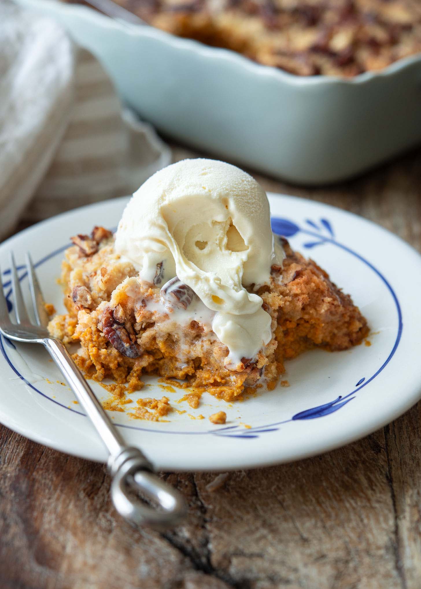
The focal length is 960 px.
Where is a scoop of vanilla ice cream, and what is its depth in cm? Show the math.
Position in the image: (206, 244)
Endpoints: (161, 169), (267, 341)
Apparent span = sqrt((267 - 161)^2 + (341 - 169)^2) = 202 px
Real span: about 7.5 cm
Depth = focal length * real span / apparent span = 960 * 7.5 / 202 = 35.6 cm
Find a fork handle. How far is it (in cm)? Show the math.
Position in the image: (122, 456)
Endpoints: (48, 339), (166, 526)
Apparent span = sqrt((166 - 48)^2 + (526 - 339)^2) = 221 px
Real span: about 6.7 cm
Depth = focal length * real span / apparent span = 960 * 6.7 / 221 = 29.1 cm
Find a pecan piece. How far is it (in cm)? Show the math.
Position in the image: (119, 335)
Endpoints: (102, 311), (136, 357)
Apparent span = sqrt((136 - 102)^2 + (357 - 311)^2) = 57 px
Real span: about 2.1 cm
Depth = focal length * real span / apparent span = 960 * 2.1 / 57 = 35.4 cm
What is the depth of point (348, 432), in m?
0.314
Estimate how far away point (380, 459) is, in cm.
33.4
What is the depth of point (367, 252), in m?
0.412
